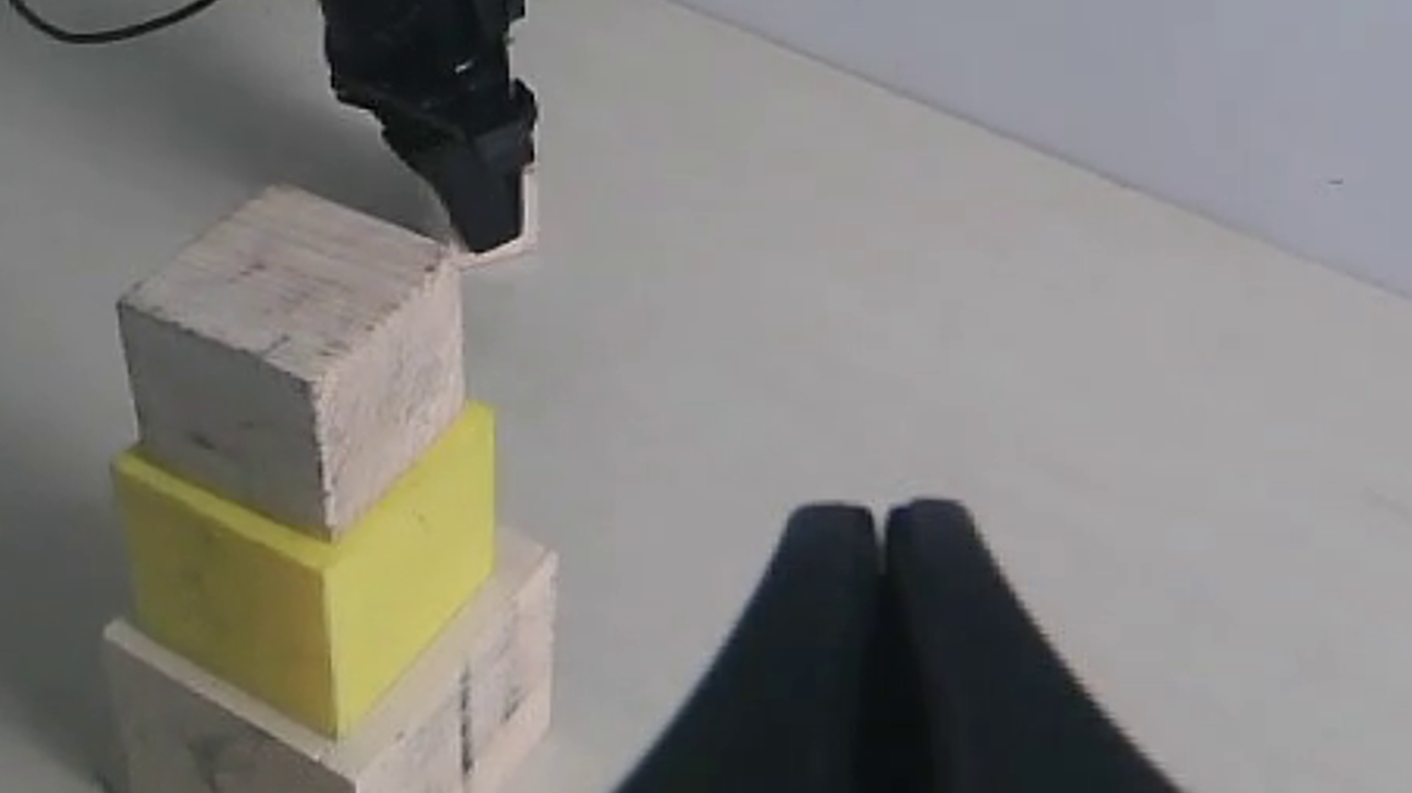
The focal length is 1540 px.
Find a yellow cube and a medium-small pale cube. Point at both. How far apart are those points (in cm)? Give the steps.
Yellow cube: pixel (313, 622), depth ~ 34.1 cm
Medium-small pale cube: pixel (292, 351), depth ~ 31.2 cm
Difference in the image plane ~ 6.3 cm
Depth difference = 34.1 - 31.2 = 2.9 cm
Straight-line distance = sqrt(difference in the image plane**2 + depth difference**2) = sqrt(6.3**2 + 2.9**2) = 6.9 cm
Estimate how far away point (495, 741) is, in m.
0.423
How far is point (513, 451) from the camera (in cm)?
55.4
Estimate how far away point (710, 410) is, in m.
0.584
